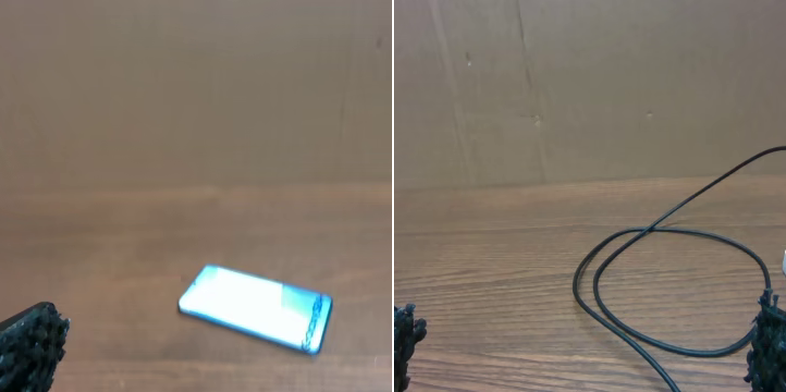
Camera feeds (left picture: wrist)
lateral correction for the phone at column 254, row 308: right
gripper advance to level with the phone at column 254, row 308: 21.8 cm
